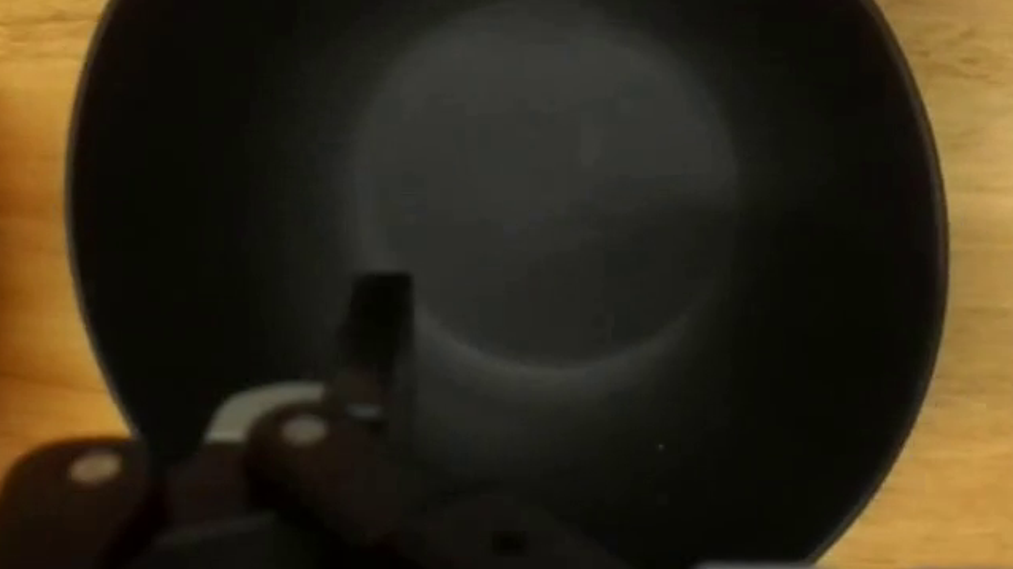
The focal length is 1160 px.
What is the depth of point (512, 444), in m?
0.29
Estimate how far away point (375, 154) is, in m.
0.29
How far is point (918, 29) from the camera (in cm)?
25.4
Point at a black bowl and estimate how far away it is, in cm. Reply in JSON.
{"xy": [499, 62], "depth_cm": 27.7}
